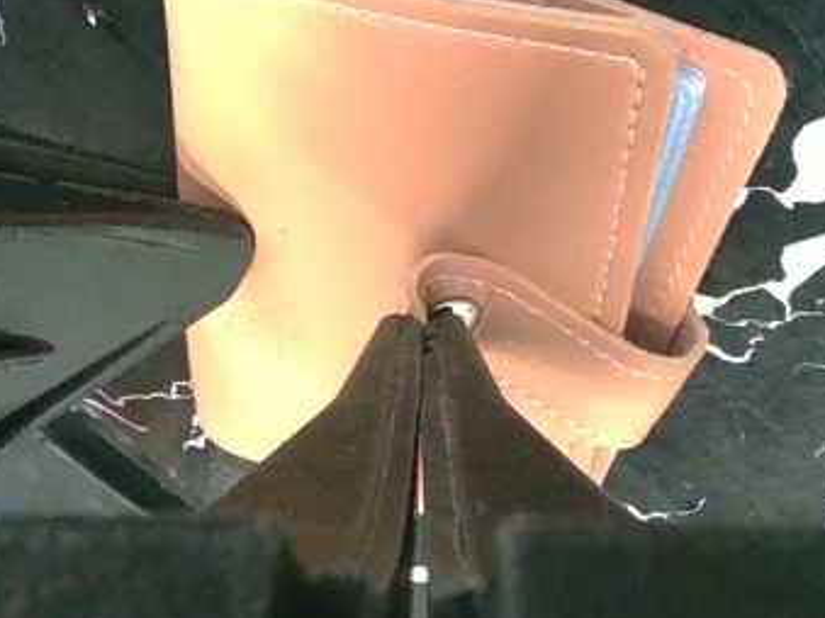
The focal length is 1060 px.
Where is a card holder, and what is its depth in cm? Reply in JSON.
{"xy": [480, 137], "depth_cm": 13.6}
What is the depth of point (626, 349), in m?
0.149
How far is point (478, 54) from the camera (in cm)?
12.9
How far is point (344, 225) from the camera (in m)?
0.158
